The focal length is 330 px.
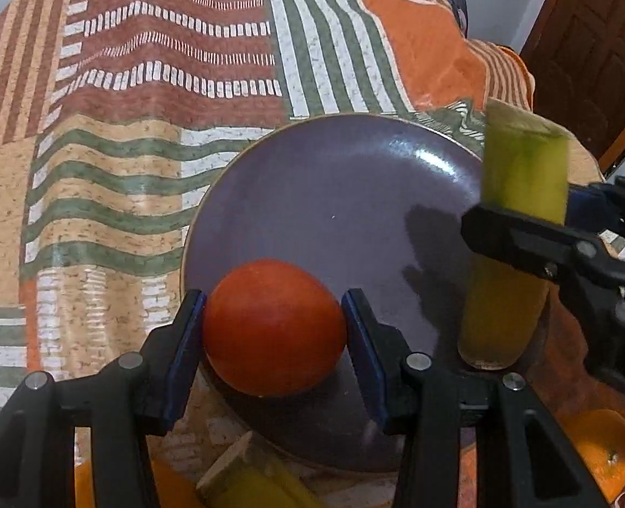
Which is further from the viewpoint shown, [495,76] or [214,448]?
[495,76]

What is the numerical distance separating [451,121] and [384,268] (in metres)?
0.140

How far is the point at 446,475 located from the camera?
4.8 cm

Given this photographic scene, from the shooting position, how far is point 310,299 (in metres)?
0.102

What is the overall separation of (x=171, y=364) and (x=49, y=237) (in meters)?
0.111

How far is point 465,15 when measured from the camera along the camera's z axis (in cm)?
98.1

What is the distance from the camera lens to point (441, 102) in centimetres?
24.5

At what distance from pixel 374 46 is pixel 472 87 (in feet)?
0.334

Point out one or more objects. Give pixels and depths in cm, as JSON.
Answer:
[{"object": "patchwork quilt", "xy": [113, 187], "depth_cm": 15.7}, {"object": "plate", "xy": [330, 209], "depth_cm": 17.0}, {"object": "tomato", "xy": [273, 327], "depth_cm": 9.3}]

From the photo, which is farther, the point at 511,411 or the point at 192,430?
the point at 192,430

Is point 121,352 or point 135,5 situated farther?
point 135,5

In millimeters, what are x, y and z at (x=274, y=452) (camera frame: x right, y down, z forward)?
(-12, 75, 109)

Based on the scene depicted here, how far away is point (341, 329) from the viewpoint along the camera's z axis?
10.7 cm

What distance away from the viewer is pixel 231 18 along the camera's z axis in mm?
232

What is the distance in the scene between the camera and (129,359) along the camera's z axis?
0.240 ft

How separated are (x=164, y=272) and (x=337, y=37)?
0.239 m

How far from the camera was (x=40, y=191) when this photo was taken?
0.145 m

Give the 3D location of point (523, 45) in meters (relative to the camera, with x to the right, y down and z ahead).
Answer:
(1.361, -1.201, 1.448)
